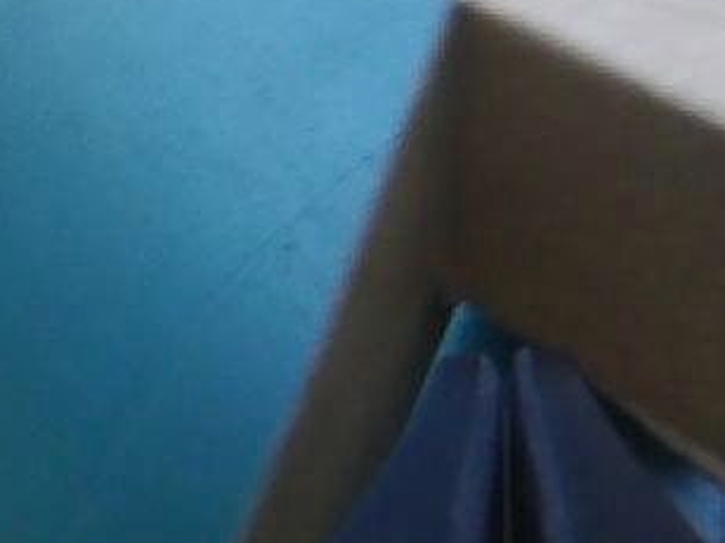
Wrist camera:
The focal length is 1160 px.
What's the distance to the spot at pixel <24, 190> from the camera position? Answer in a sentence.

The camera is 40 cm from the spot at pixel <24, 190>.

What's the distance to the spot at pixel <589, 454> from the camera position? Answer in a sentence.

The camera is 10 cm from the spot at pixel <589, 454>.

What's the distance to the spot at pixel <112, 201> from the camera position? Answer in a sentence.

The camera is 39 cm from the spot at pixel <112, 201>.

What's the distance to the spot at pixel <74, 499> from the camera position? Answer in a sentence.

The camera is 38 cm from the spot at pixel <74, 499>.

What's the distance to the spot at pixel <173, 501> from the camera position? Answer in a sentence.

The camera is 37 cm from the spot at pixel <173, 501>.

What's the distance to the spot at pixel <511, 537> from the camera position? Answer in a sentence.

The camera is 11 cm from the spot at pixel <511, 537>.

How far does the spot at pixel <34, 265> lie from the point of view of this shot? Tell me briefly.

Roughly 39 cm.

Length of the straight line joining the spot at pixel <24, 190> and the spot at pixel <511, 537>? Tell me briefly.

About 32 cm, straight-line.

